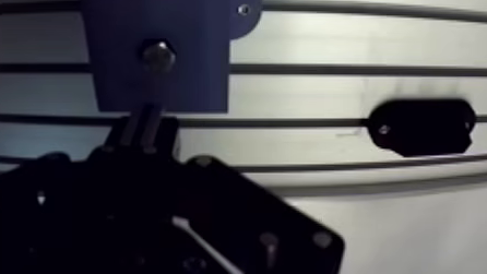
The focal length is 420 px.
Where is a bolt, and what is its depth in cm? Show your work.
Position in the image: (156, 55)
Edges: (144, 65), (173, 51)
Size in pixels = √((173 - 144)² + (65 - 51)²) = 32 px
Actual size ≈ 1.7 cm
Distance = focal length × actual size / size in pixels = 420 × 1.7 / 32 = 22.3 cm
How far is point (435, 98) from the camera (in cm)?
31.8
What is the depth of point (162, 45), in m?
0.21
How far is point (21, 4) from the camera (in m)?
0.27
